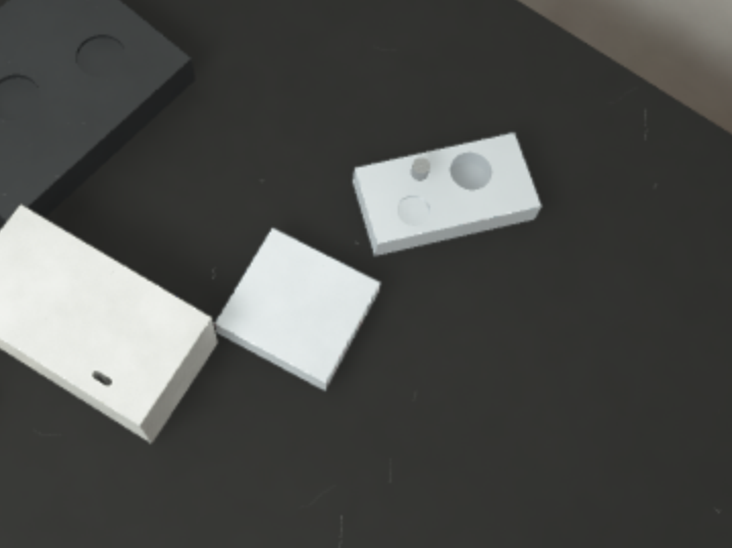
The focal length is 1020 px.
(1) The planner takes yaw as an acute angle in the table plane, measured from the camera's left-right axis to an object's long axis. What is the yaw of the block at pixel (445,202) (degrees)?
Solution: 15°
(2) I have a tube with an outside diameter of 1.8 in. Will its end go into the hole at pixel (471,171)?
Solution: No
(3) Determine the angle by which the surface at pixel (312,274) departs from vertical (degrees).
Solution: 90°
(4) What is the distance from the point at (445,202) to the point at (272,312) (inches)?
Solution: 5.3 in
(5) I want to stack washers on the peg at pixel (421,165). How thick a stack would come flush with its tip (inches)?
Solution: 0.5 in
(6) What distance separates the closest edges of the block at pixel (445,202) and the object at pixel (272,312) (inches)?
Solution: 0.9 in
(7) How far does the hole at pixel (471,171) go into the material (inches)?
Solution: 0.6 in
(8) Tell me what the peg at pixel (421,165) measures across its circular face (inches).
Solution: 0.5 in
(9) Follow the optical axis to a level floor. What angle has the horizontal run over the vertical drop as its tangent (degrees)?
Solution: 20°
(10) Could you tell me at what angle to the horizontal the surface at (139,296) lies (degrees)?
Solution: 0°
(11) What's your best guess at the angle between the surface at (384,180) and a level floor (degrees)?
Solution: 0°
